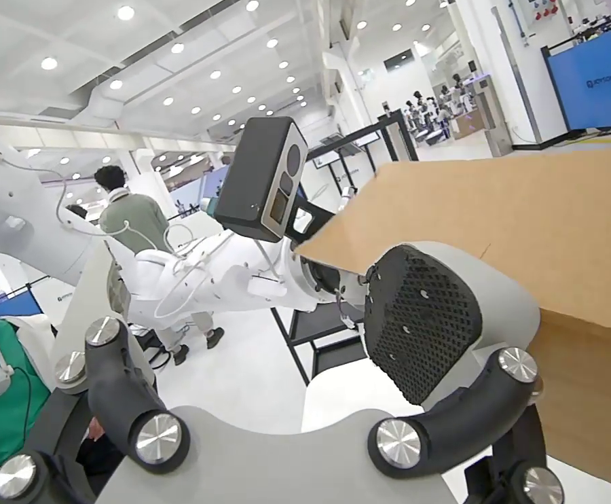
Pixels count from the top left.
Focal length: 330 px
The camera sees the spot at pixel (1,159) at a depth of 348 millimetres.
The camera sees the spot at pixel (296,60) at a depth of 5749 millimetres.
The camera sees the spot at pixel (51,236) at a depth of 394 millimetres.
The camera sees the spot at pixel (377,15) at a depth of 5360 millimetres.
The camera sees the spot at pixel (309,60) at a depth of 5799 millimetres.
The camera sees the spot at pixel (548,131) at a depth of 3531 millimetres.
